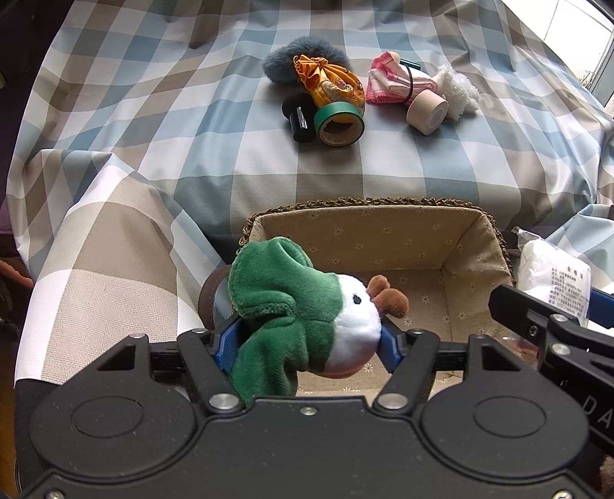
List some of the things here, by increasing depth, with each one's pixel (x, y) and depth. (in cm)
1. beige tape roll: [428, 109], 25.4 cm
2. green tape roll: [339, 124], 26.5 cm
3. pink checkered cloth: [389, 81], 26.9 cm
4. white fluffy toy: [461, 96], 27.3 cm
5. gray fluffy pom-pom: [278, 66], 28.4 cm
6. fabric-lined wicker basket: [448, 256], 28.8 cm

